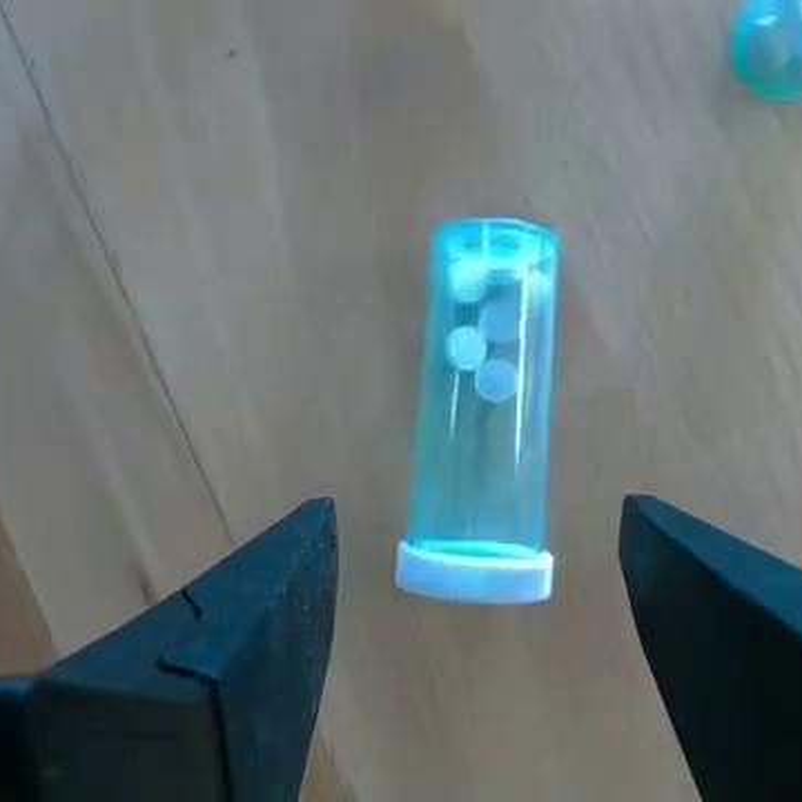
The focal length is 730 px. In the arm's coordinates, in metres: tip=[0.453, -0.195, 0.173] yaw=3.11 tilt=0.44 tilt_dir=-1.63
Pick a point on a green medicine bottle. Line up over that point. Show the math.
Green medicine bottle: pixel (488, 411)
Where the gripper would land: (478, 512)
Error right in the image ≈ 0.001 m
Error up in the image ≈ 0.019 m
Image right, in the arm's axes = (cos(yaw), sin(yaw)) = (cos(3.11), sin(3.11)) = (-1.000, 0.032)
Image up, in the arm's axes = (-sin(yaw), cos(yaw)) = (-0.032, -1.000)
Move = error right · image right + error up · image up = 0.001 · (-1.000, 0.032) + 0.019 · (-0.032, -1.000) = (-0.002, -0.019) m
Target = tip + move = (0.453, -0.195) + (-0.002, -0.019) = (0.451, -0.214) m
Length of the move = √((-0.002)² + (-0.019)²) = 0.019 m
Lined up before the move (within 0.02 m)? 0.019 < 0.02, so yes
